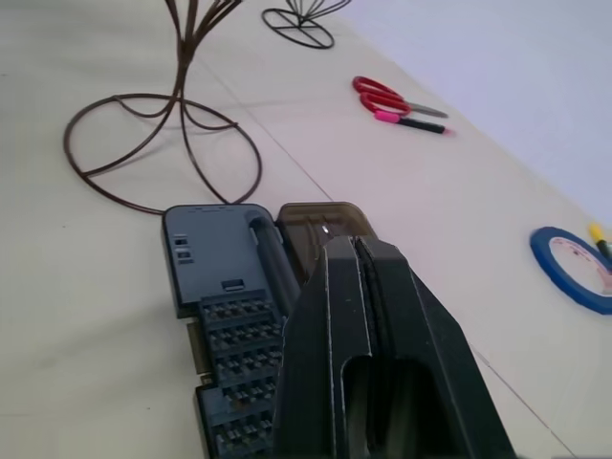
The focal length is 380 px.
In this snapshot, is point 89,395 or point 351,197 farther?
point 351,197

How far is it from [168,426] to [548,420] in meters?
0.26

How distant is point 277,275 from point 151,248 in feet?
0.28

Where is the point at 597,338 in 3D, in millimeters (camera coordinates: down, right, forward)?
(106, 285, 363)

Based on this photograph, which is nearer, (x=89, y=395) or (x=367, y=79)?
(x=89, y=395)

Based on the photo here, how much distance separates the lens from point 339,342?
0.198ft

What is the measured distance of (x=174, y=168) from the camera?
31.0 centimetres

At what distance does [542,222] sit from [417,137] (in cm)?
19.7

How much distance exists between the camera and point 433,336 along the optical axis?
6.3 cm

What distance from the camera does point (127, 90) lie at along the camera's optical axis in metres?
0.36

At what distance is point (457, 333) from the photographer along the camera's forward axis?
65 mm

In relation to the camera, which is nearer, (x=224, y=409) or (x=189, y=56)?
(x=224, y=409)

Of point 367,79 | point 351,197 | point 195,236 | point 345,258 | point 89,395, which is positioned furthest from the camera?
point 367,79

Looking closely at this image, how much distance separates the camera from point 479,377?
2.30 inches

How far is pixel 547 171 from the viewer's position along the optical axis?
1.887 feet

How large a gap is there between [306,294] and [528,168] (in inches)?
25.24

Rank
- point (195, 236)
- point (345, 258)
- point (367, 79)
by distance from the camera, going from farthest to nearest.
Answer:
point (367, 79), point (195, 236), point (345, 258)

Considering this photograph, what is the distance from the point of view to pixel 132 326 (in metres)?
0.21

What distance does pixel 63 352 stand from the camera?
0.616 ft

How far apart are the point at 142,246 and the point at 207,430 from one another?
12.5 centimetres

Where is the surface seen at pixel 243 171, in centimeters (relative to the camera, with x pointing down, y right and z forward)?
(-5.1, -5.3, 34.0)

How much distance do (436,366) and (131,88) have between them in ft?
1.28

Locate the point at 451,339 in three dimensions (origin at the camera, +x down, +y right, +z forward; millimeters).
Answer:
(19, 25, 63)
